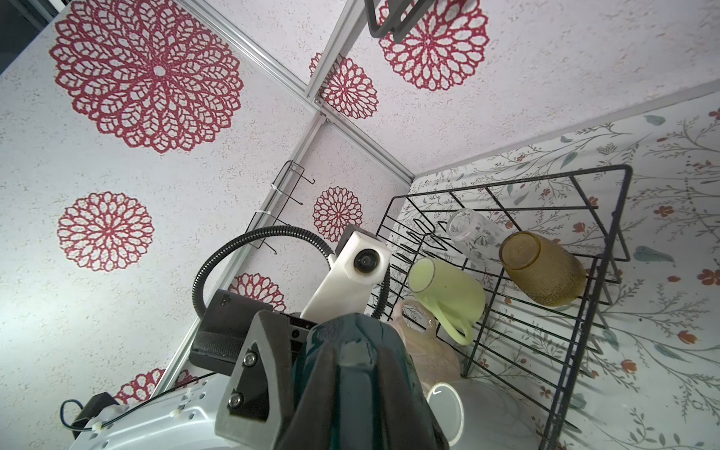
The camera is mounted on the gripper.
Would the centre of the photo get closer to the amber tumbler if the amber tumbler were nudged slightly rightward? no
From the middle of the image, which direction, left or right, should a sideways sweep go so that it reaches the border having never met the amber tumbler? left
Relative to the yellow-green mug, which way, right or left in the camera view, is the gripper's sideways misalignment? left
